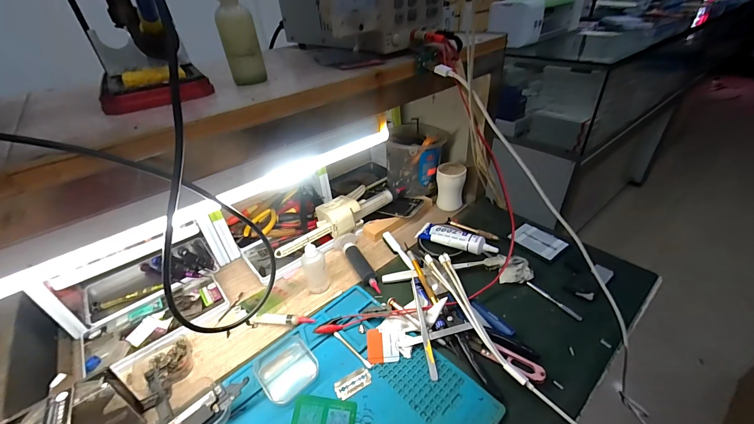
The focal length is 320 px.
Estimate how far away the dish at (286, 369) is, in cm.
38.7
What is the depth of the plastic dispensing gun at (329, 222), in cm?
57.8
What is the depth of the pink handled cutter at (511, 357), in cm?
37.6
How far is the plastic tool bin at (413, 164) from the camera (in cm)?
65.7
